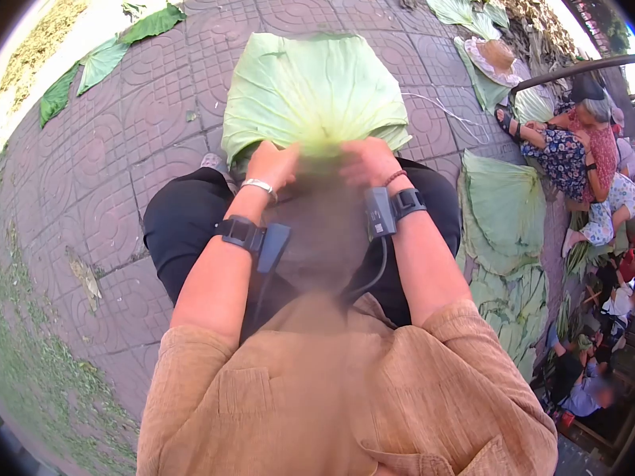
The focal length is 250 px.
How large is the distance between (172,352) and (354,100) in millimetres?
516

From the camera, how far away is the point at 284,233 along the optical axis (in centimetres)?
32.1

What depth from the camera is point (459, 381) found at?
17.2cm

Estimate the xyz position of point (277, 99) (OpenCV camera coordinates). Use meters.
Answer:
(-0.079, -0.271, 0.420)

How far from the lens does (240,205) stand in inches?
12.23

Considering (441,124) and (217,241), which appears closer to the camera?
(217,241)

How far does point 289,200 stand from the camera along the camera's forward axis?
737 mm

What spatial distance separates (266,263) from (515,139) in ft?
4.42

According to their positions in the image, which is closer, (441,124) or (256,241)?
(256,241)

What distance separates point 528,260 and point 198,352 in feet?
4.62

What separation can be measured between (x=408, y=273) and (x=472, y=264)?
79.5cm

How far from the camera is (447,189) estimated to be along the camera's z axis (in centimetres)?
36.5

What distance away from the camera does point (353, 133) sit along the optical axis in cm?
42.2

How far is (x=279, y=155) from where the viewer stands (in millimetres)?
346

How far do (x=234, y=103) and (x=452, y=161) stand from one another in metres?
0.82

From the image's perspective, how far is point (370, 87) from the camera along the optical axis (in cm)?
45.4

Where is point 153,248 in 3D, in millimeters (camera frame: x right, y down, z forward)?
(-231, 14, 286)

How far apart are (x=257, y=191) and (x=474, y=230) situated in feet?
3.00

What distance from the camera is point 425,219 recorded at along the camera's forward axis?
32.4 centimetres

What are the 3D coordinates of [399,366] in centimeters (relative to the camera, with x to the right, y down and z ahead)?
(9.0, 14.2, 23.1)
